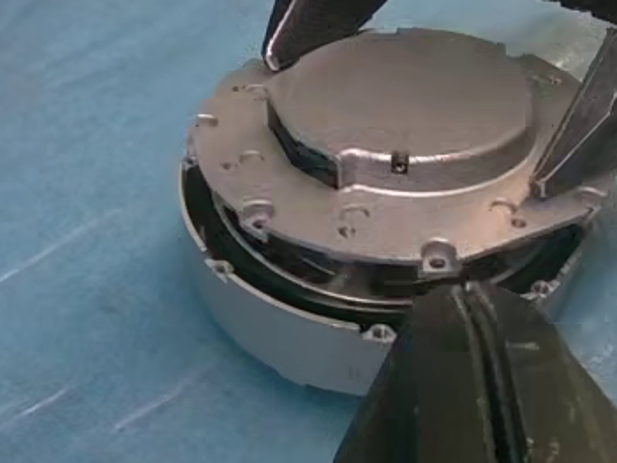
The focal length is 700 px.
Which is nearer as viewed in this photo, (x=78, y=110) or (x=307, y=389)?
(x=307, y=389)

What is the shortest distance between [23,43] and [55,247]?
106mm

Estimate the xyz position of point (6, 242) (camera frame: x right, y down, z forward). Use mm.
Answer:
(-78, 3, 190)

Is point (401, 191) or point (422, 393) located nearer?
point (422, 393)

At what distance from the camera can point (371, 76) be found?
6.07 inches

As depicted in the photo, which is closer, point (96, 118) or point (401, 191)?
point (401, 191)

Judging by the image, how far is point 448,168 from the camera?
13.2 cm

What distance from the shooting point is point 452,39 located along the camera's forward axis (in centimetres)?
16.3

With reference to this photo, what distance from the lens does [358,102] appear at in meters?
0.15

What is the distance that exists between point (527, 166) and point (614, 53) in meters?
0.03

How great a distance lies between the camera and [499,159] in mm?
134

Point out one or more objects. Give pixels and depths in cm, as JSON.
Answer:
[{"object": "lid", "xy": [393, 152], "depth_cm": 13.4}, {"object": "housing wall", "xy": [282, 326], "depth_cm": 13.8}]

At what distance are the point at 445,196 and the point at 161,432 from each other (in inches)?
3.06

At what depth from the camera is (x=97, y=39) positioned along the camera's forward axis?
259 mm

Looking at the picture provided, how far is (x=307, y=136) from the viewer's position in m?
0.14

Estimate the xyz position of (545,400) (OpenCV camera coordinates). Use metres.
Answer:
(0.024, 0.017, 0.068)

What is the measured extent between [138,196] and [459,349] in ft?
0.46

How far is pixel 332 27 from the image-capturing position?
178 millimetres
